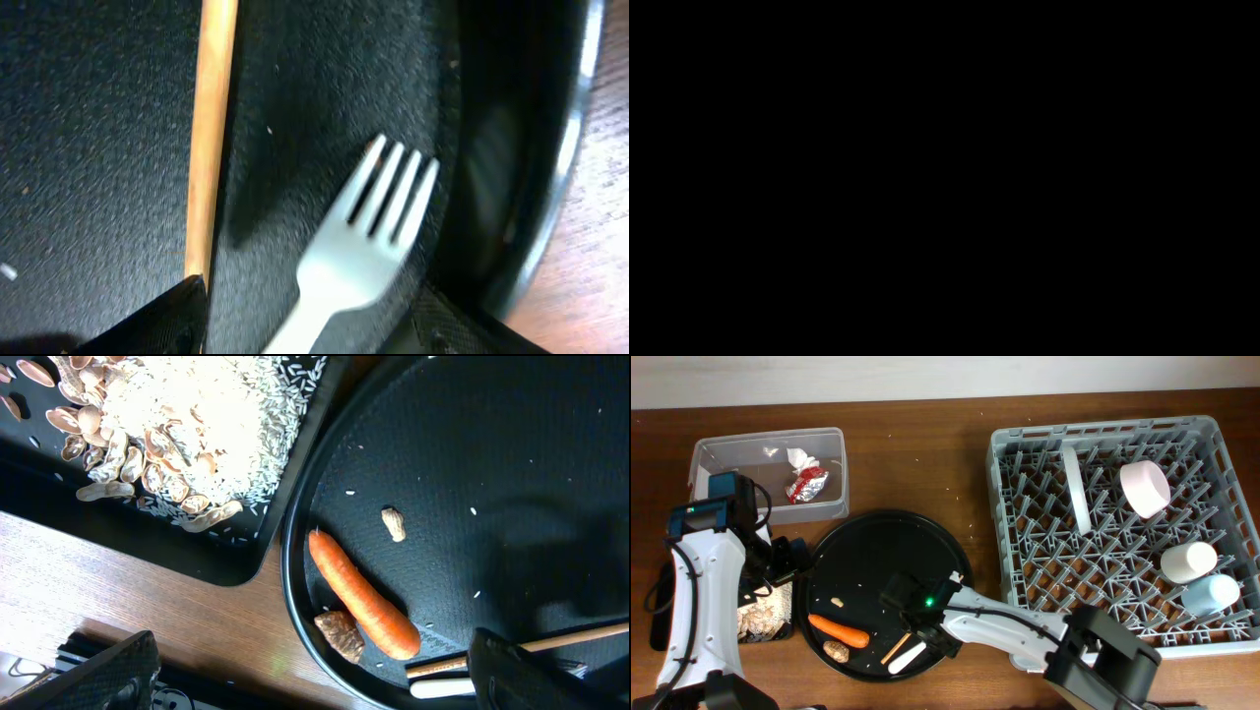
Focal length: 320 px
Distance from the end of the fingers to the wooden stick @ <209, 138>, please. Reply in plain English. The wooden stick @ <209, 138> lies roughly 5 cm from the fingertips.
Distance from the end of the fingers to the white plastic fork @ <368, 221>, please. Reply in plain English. The white plastic fork @ <368, 221> lies roughly 3 cm from the fingertips.
